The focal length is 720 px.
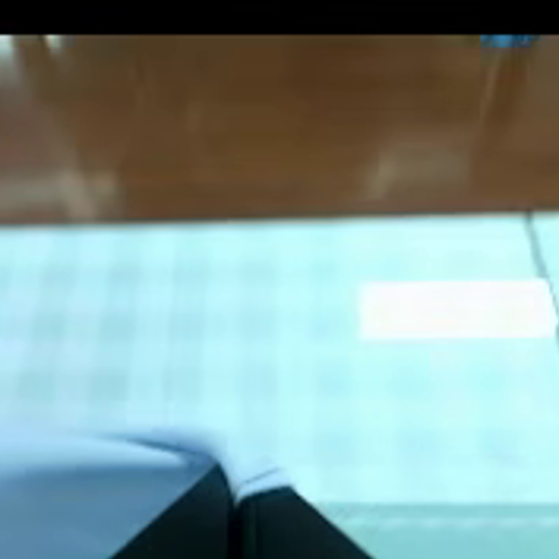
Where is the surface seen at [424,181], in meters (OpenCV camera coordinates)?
(0.179, -0.120, 0.924)

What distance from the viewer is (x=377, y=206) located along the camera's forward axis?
0.90 meters

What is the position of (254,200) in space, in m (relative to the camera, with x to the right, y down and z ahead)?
(-0.032, -0.097, 0.907)

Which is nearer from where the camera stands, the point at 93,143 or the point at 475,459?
the point at 475,459

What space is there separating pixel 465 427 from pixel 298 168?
39.9 cm

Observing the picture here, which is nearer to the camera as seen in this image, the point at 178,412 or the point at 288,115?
the point at 178,412

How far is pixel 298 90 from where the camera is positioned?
1.04 m

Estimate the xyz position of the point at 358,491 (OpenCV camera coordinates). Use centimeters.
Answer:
(7.4, 19.8, 67.1)

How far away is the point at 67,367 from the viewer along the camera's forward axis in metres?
0.76

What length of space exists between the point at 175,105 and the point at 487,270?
0.48 m

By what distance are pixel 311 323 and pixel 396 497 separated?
212 mm

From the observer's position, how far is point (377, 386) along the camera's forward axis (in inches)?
29.23

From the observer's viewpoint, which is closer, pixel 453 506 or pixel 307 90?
pixel 453 506

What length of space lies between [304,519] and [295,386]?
0.59 m

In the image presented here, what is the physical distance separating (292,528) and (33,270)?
76.0 cm

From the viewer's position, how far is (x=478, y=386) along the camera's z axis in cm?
74.1

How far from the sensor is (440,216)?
88.8 centimetres

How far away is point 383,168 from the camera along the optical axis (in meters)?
0.94

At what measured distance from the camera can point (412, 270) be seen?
83.7 cm

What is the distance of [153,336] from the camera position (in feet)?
2.57

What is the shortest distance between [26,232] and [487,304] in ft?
1.80
